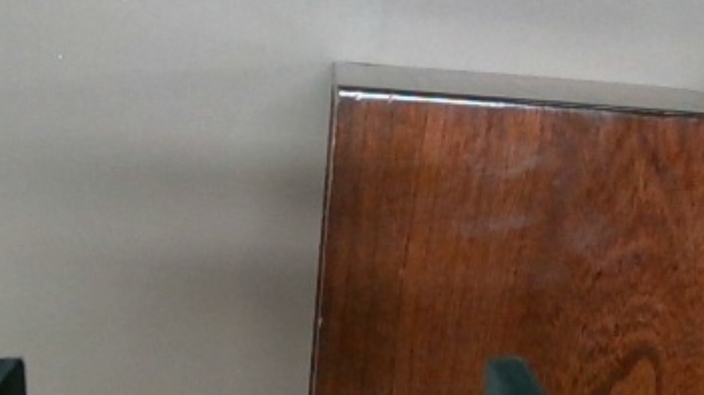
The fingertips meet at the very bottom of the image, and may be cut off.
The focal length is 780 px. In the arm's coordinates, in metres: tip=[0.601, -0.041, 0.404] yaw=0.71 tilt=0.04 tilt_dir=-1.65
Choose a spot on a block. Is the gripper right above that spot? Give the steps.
Block: pixel (654, 243)
Going straight down, the gripper lands at: (309, 112)
Error right in the image ≈ 0.169 m
Error up in the image ≈ -0.035 m
Image right, in the arm's axes = (cos(yaw), sin(yaw)) = (cos(0.71), sin(0.71)) = (0.758, 0.652)
Image up, in the arm's axes = (-sin(yaw), cos(yaw)) = (-0.652, 0.758)
Move = error right · image right + error up · image up = 0.169 · (0.758, 0.652) + (-0.035) · (-0.652, 0.758) = (0.151, 0.084) m
Target = tip + move = (0.601, -0.041) + (0.151, 0.084) = (0.752, 0.043) m
Distance to move = √(0.151² + 0.084²) = 0.173 m
Lined up (within 0.02 m)? 0.173 ≥ 0.02, so no
